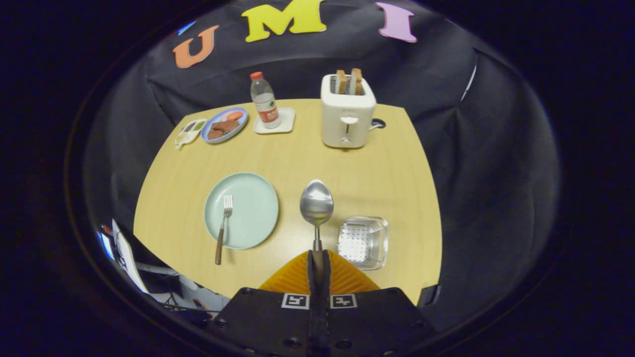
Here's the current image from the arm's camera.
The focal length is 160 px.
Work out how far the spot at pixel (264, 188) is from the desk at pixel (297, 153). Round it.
6 in
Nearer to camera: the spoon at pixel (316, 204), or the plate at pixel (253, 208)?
The spoon
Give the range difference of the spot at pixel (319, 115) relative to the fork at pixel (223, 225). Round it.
9 in
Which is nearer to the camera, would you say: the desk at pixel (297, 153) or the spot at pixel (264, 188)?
The spot at pixel (264, 188)
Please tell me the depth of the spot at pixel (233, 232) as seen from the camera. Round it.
13 in
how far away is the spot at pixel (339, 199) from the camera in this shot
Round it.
15 in
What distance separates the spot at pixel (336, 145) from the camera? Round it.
17 in
